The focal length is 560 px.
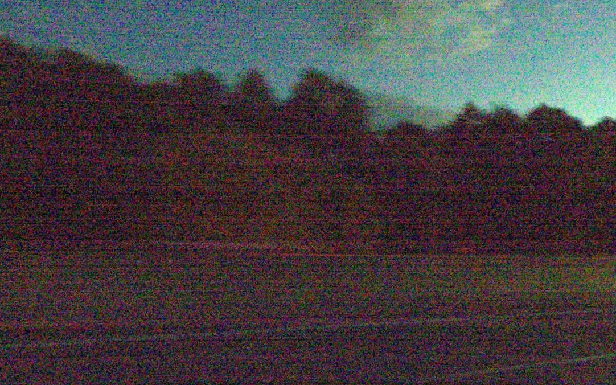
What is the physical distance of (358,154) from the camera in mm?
64950

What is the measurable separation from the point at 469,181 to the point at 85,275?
66.6 meters

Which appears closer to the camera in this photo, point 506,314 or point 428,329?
point 428,329

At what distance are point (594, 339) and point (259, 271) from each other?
5.99 meters

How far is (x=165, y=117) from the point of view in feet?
175

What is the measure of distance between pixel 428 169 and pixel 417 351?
5882 centimetres

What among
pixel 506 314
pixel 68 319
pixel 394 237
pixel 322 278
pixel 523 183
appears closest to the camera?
pixel 68 319

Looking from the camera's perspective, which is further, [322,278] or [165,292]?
[322,278]

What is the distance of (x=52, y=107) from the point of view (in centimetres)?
5730

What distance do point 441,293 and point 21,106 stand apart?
46929 mm

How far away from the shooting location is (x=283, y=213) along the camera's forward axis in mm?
34919

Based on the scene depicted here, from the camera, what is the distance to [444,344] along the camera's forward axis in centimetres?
806

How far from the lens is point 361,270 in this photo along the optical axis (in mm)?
11497

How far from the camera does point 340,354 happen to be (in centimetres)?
732

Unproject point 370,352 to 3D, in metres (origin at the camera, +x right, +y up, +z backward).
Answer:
(0.86, -2.09, -7.44)

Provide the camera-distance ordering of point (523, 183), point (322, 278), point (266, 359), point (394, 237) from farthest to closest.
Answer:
point (523, 183), point (394, 237), point (322, 278), point (266, 359)

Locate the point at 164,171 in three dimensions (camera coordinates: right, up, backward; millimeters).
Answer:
(-8442, 1150, -34292)

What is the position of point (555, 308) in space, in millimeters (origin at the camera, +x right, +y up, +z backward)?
(6057, -2713, -13106)

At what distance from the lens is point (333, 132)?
212ft

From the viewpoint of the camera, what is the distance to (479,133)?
7746 centimetres

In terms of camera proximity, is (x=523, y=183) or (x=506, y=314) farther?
(x=523, y=183)

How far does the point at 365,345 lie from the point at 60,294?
4.83m

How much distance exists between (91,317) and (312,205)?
3120 cm
